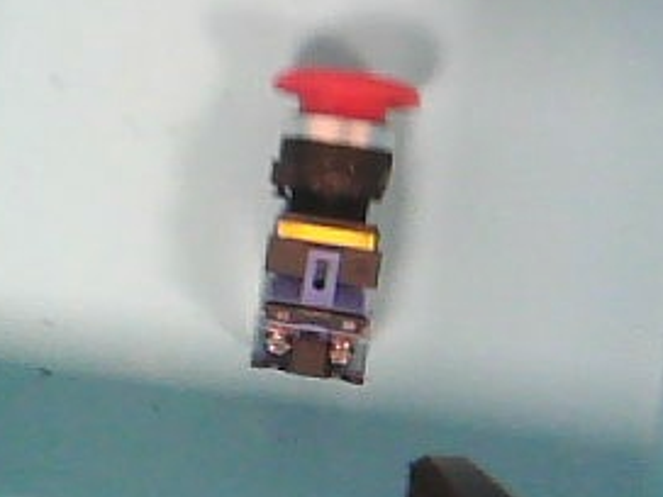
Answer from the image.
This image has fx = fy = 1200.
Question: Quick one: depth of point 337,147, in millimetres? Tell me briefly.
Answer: From where the picture was taken, point 337,147 is about 300 millimeters away.

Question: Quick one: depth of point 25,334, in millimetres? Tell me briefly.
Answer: From where the picture was taken, point 25,334 is about 335 millimeters away.

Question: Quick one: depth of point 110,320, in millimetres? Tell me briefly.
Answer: From where the picture was taken, point 110,320 is about 335 millimeters away.

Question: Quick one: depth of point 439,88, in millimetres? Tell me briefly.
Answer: From where the picture was taken, point 439,88 is about 335 millimeters away.

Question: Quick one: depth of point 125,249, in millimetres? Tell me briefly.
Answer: From where the picture was taken, point 125,249 is about 335 millimeters away.

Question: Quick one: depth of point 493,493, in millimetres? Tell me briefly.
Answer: From where the picture was taken, point 493,493 is about 110 millimeters away.

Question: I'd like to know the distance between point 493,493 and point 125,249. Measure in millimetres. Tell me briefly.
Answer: Straight-line distance, point 493,493 to point 125,249: 237 millimeters.

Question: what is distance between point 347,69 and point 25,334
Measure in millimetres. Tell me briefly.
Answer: Going straight from point 347,69 to point 25,334 covers 117 millimeters.

